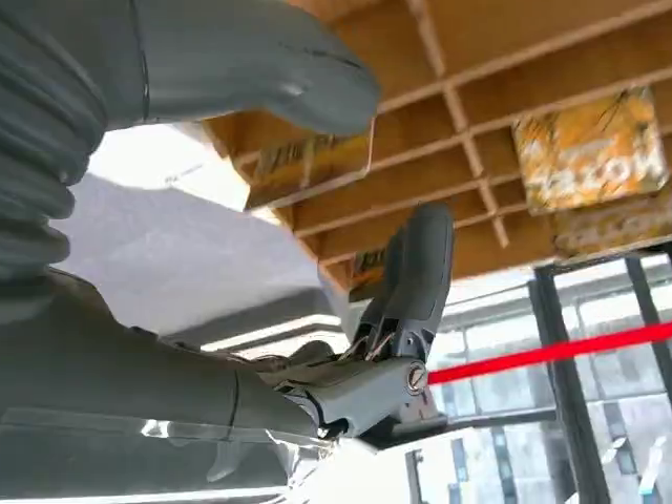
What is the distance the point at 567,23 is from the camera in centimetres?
14.9

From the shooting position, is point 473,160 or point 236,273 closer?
point 473,160

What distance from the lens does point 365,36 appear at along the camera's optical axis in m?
0.194

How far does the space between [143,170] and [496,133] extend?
242 millimetres

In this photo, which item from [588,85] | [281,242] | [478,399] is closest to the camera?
[588,85]

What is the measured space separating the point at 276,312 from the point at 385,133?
2.974 metres

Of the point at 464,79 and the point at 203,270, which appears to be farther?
the point at 203,270

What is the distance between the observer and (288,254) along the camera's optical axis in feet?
8.326

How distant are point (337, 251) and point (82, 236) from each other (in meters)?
2.268

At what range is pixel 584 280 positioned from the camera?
3.255m

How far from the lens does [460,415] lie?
3.441m

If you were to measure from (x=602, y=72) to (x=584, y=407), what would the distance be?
3215mm

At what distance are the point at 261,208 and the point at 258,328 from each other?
3.058m

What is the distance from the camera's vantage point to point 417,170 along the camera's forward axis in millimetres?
216

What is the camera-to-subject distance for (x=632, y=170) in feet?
0.576

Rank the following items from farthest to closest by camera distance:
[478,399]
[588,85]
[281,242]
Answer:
[478,399], [281,242], [588,85]

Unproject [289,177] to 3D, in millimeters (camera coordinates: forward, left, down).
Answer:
(182, 18, -29)

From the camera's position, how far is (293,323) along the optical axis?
3.018 metres

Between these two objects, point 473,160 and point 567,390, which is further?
point 567,390

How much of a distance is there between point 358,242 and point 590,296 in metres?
3.526

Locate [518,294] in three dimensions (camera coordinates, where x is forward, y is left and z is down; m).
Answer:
(3.596, -1.491, 0.349)

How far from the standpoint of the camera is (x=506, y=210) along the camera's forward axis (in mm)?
215

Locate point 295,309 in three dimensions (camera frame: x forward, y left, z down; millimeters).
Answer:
(3038, 260, 379)
